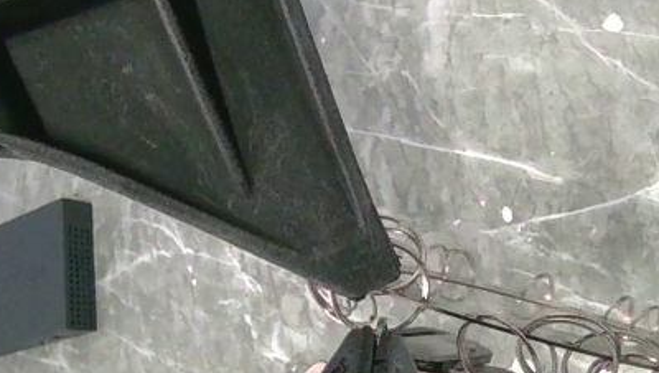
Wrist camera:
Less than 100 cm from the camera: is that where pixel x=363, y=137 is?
Yes.
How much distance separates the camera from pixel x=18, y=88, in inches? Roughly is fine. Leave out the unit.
6
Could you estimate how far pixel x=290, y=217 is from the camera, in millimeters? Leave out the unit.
150
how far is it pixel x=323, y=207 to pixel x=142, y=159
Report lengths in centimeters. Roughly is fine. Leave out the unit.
4
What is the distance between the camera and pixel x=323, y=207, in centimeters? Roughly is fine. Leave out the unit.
15
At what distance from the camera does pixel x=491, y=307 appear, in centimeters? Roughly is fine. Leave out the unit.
35
